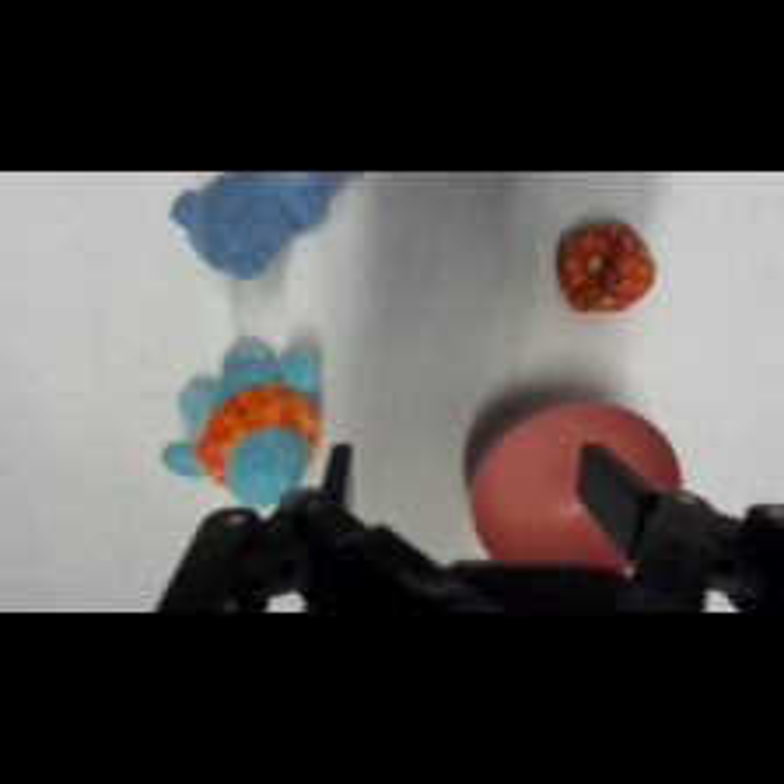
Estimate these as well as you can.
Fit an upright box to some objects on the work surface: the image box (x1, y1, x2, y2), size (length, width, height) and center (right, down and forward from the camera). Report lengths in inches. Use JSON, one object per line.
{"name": "blue orange turtle plush", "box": [161, 340, 322, 508], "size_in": [5.2, 4.5, 3.7], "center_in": [-5.1, 0.9, 14.0]}

